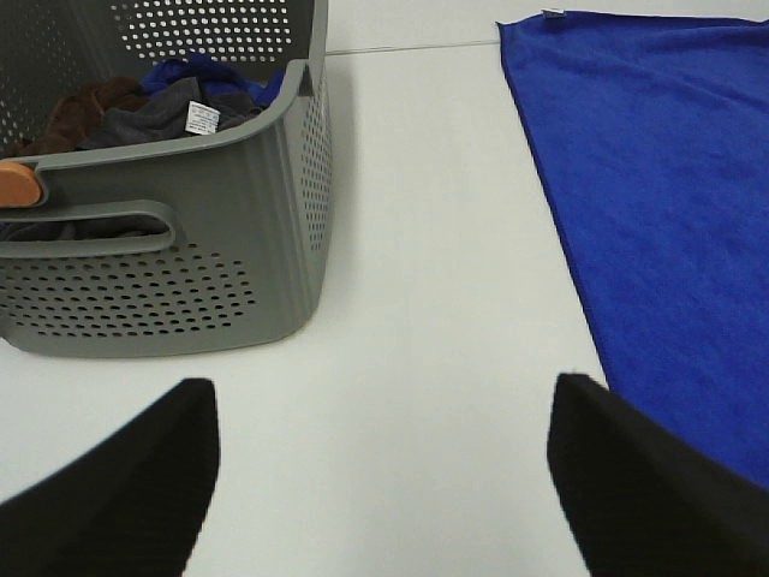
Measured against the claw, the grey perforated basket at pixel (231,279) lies left.
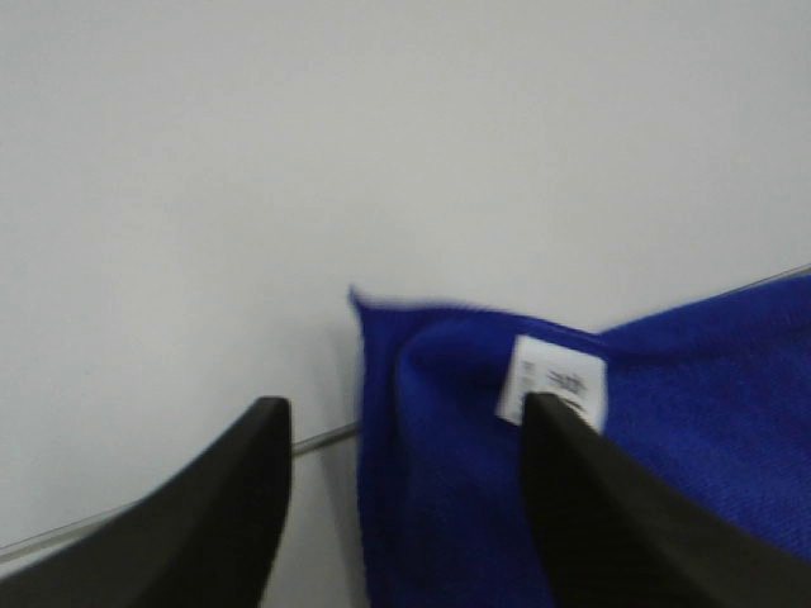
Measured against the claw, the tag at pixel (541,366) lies right.
